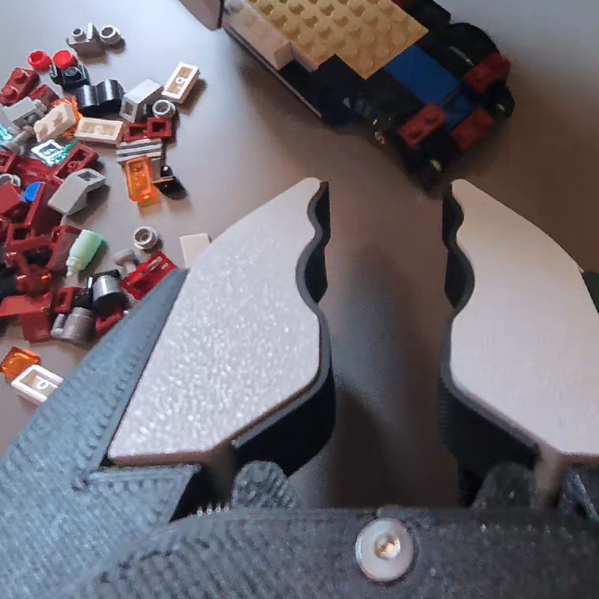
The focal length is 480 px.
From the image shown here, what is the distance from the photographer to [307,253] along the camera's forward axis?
99mm

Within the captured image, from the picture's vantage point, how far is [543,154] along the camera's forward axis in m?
0.159

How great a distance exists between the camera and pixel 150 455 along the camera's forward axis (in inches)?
2.80

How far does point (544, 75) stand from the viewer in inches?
6.50

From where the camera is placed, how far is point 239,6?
0.172m

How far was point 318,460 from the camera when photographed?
153 millimetres

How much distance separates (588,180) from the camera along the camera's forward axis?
15.3 cm

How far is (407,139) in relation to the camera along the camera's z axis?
149 mm
